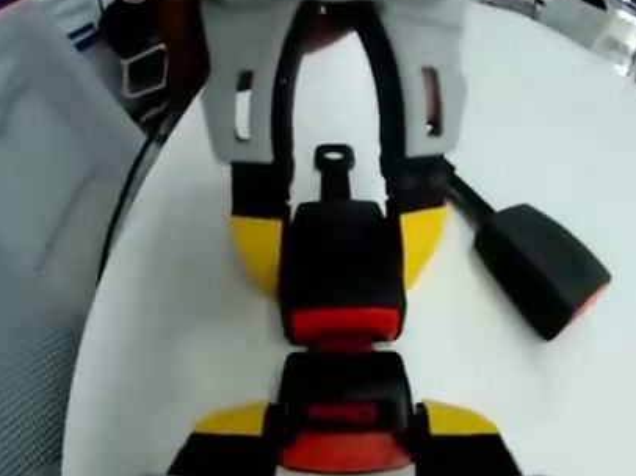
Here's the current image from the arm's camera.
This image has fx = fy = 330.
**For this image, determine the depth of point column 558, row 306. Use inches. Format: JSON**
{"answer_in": 5}

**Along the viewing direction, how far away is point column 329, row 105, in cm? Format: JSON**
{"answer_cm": 29}

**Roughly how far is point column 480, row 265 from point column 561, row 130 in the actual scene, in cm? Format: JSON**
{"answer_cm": 25}

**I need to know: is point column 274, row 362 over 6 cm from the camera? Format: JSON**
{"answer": true}

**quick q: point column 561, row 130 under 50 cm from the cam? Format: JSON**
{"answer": true}

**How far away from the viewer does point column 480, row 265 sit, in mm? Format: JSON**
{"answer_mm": 167}

